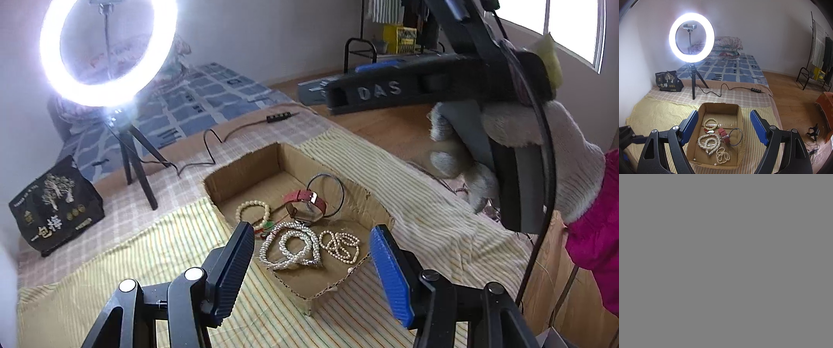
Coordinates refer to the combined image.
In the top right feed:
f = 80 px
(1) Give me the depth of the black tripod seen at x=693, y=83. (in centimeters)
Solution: ~45.7 centimeters
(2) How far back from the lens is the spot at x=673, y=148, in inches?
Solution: ~1.8 inches
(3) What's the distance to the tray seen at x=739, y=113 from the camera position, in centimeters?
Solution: ~32.1 centimeters
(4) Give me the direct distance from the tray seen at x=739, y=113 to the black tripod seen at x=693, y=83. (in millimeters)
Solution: ~308 millimeters
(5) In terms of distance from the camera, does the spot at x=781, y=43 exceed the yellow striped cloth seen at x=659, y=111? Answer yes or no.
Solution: yes
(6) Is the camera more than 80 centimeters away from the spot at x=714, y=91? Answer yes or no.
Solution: no
